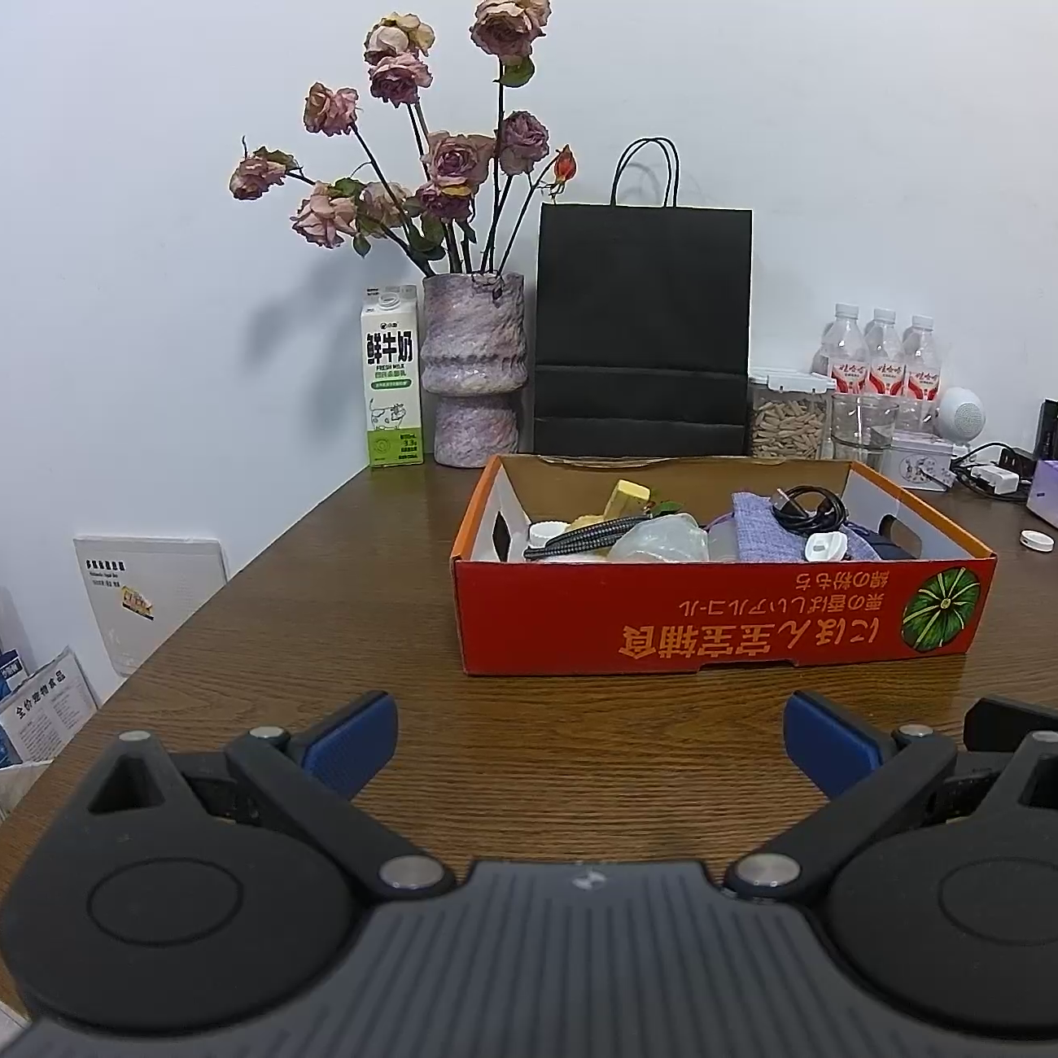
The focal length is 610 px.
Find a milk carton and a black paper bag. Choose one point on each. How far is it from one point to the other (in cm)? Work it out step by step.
Milk carton: pixel (391, 375), depth ≈ 71.2 cm
Black paper bag: pixel (644, 326), depth ≈ 67.4 cm
Difference in the image plane ≈ 31.3 cm
Depth difference = 71.2 − 67.4 = 3.8 cm
Straight-line distance = √(difference in the image plane² + depth difference²) = √(31.3² + 3.8²) = 31.5 cm
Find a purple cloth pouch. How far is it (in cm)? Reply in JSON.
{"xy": [768, 530], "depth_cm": 40.2}
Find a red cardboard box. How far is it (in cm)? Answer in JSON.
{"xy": [679, 627], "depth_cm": 32.0}
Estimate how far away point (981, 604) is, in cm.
32.8
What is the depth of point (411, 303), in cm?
69.2
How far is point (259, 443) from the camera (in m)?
0.847
